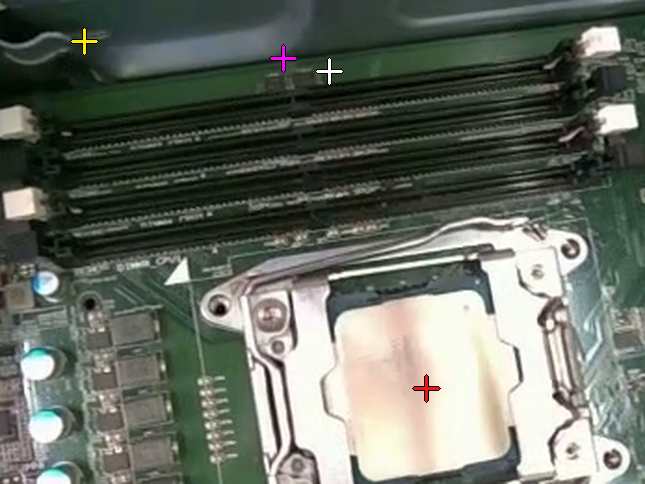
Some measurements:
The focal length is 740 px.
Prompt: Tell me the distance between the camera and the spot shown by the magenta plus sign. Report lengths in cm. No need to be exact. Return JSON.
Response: {"value_cm": 20}

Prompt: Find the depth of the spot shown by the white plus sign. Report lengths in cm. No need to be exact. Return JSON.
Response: {"value_cm": 20}

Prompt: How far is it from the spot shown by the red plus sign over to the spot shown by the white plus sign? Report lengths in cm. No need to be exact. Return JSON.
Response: {"value_cm": 9}

